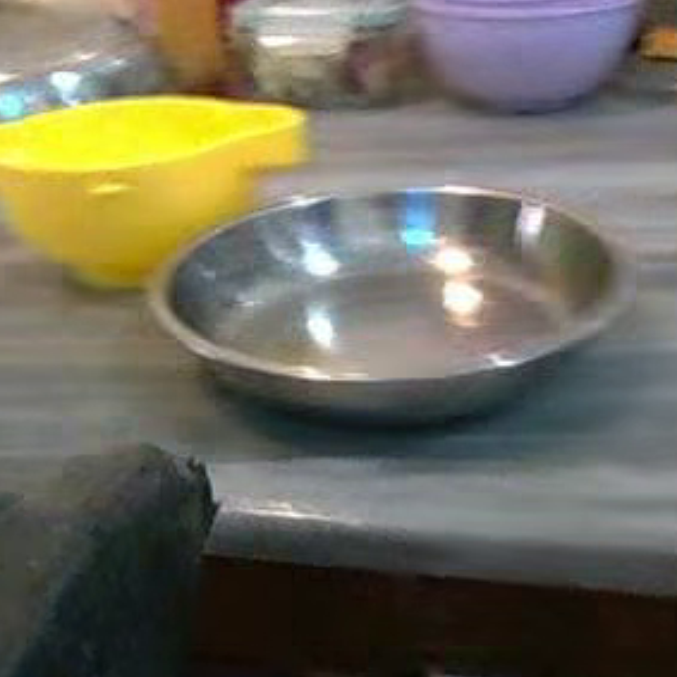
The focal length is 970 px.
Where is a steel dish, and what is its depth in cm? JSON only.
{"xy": [381, 297], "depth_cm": 36.5}
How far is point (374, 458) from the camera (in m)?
0.30
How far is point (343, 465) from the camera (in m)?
0.30
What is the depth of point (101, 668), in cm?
7.2
